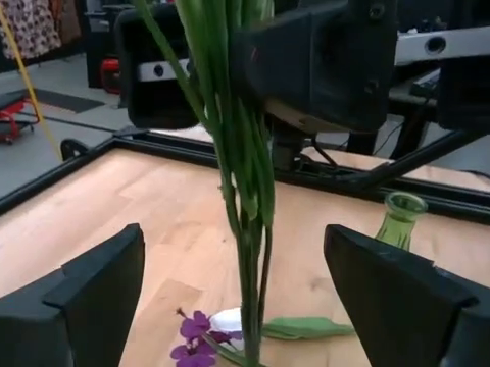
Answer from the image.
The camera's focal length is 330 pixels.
Which direction, left or right from the camera's perspective, does the green vase at (406, 205) travel if someone pushes it directly toward the broad green leaf at (286, 327)? Format: JSON

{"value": "left"}

Would a robot be mistaken if it reported that the broad green leaf at (286, 327) appears left of the green vase at (406, 205) in the camera image? Format: JSON

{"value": "no"}

